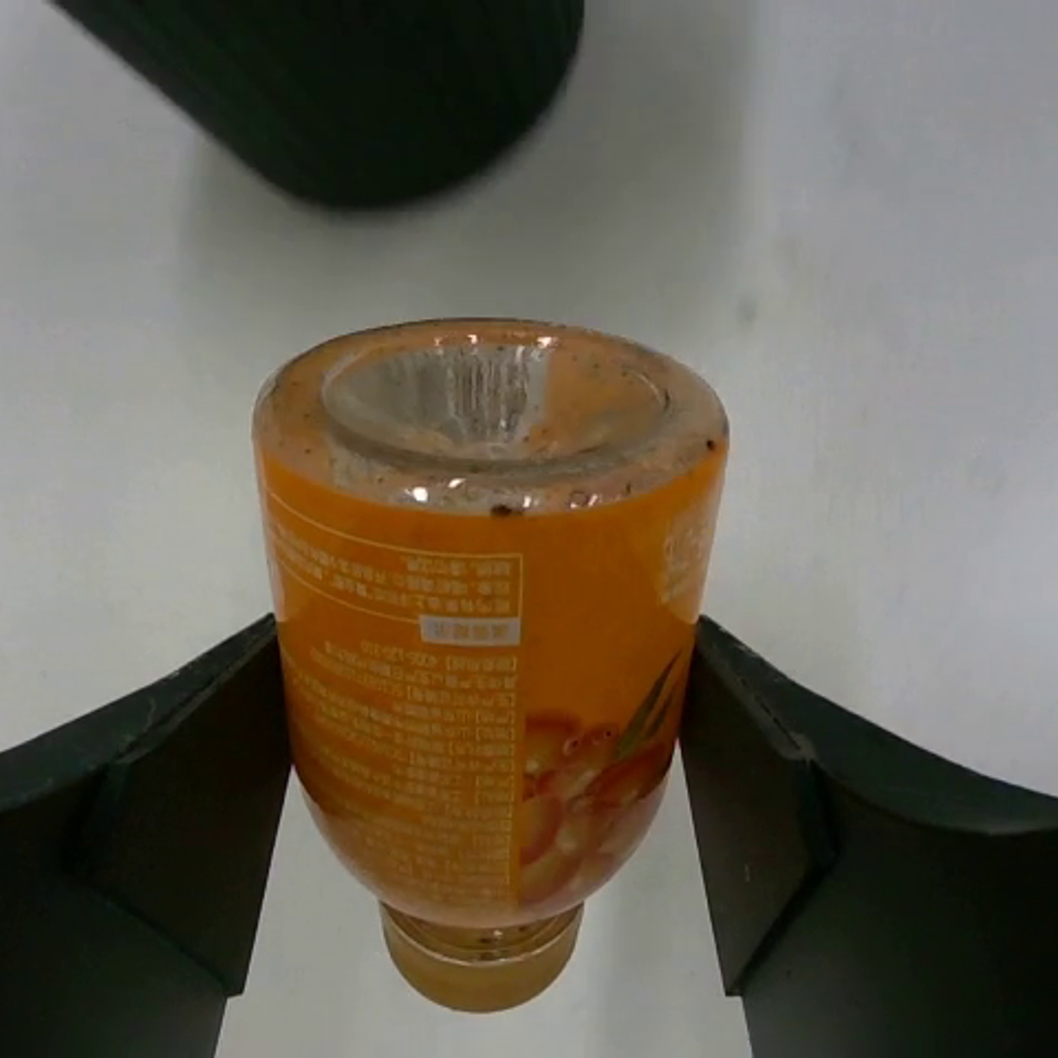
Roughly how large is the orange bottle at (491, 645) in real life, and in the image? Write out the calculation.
Physical size ≈ 12.3 cm
Edge pixels: (491, 320), (491, 1010)
Size in the image = 1010 - 320 = 690 px
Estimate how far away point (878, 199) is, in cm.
36.3
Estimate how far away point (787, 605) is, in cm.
34.5
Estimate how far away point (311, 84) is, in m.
0.29
